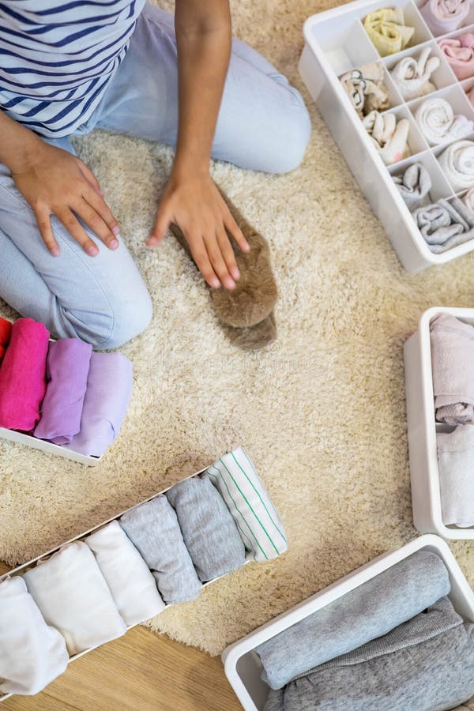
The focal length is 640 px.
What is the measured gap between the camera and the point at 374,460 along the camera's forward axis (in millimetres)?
1164

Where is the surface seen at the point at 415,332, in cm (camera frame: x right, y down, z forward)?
(32, -4, 114)

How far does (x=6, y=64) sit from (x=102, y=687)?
94cm

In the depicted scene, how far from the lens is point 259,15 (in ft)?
4.22

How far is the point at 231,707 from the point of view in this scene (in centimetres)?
108

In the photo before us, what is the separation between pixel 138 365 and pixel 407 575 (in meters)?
0.56

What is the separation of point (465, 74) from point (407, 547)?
88cm

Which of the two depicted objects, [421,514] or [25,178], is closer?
[25,178]

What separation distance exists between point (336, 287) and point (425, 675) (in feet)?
2.18

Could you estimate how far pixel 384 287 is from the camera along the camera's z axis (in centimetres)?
123

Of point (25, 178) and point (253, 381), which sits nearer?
point (25, 178)

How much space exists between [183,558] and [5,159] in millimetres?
641

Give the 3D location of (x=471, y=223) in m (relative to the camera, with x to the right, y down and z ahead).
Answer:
(0.42, -0.24, 1.16)

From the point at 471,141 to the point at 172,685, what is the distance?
110 centimetres

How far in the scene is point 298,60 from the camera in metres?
1.29

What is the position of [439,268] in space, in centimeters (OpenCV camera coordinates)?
(39, -17, 125)

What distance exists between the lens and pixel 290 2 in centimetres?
131

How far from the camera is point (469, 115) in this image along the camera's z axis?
1202 millimetres

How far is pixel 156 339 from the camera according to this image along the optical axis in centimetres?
115

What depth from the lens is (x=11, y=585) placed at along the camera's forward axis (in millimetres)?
892
